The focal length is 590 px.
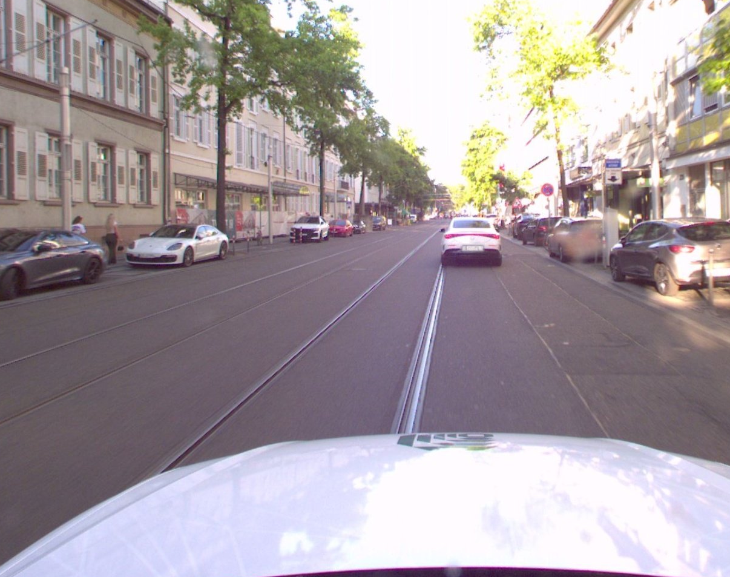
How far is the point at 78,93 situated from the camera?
23.3m

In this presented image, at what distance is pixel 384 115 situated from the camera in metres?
60.8

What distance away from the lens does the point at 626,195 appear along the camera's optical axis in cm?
2981

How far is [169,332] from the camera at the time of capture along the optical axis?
871cm

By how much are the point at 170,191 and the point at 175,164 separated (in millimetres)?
1522

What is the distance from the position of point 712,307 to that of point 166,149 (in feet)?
89.3

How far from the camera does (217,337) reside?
26.7ft

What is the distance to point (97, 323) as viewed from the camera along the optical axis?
975 centimetres

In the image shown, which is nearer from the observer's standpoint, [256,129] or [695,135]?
[695,135]

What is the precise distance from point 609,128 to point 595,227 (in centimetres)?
1576

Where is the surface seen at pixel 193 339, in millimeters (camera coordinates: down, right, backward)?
(599, -2142, -8073)

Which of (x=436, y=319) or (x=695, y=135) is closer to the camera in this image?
(x=436, y=319)

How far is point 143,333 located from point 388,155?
173 ft

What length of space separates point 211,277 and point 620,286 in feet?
34.5

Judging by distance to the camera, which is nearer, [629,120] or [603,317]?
[603,317]

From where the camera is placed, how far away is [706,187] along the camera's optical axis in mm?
18702

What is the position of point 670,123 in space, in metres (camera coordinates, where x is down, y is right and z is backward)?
(-6.26, 11.92, -20.90)

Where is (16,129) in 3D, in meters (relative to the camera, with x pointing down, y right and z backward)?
(-5.23, -11.24, -20.30)

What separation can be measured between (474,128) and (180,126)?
52.4 metres

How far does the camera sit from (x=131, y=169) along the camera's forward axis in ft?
88.8

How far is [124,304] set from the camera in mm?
11957

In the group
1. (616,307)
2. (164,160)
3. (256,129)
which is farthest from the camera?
(256,129)

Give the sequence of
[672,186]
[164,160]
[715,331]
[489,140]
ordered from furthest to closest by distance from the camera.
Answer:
1. [489,140]
2. [164,160]
3. [672,186]
4. [715,331]
